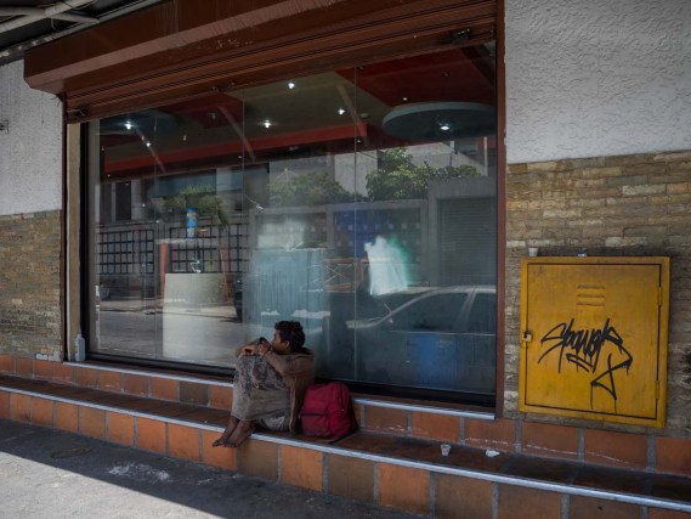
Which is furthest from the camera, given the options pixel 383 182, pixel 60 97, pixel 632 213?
pixel 60 97

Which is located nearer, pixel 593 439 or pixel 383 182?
pixel 593 439

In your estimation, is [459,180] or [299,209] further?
[299,209]

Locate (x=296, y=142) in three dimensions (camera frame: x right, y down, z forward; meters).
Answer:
(-0.52, -1.24, 6.17)

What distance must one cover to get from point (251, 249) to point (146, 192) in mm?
1889

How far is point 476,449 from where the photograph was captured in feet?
14.2

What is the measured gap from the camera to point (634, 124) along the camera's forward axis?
3837mm

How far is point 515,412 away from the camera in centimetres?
423

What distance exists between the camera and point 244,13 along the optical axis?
515 centimetres

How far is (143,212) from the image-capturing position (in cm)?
731

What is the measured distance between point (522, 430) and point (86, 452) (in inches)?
155

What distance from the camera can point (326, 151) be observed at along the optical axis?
5.94m

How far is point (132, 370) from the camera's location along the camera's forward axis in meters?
6.47

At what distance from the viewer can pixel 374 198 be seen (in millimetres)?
5594

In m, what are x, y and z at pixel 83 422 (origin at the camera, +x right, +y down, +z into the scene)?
(-2.67, 1.66, 5.92)

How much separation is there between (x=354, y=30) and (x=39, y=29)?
12.6ft

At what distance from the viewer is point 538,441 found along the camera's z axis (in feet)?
13.4

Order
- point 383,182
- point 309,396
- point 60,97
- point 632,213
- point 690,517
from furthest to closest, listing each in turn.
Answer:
point 60,97 → point 383,182 → point 309,396 → point 632,213 → point 690,517

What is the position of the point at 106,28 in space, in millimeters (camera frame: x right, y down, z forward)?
(-2503, -2415, 6078)

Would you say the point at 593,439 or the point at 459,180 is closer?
the point at 593,439

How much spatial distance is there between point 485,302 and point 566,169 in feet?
4.55

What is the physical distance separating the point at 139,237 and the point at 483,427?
494cm

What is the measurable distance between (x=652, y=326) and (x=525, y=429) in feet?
3.77
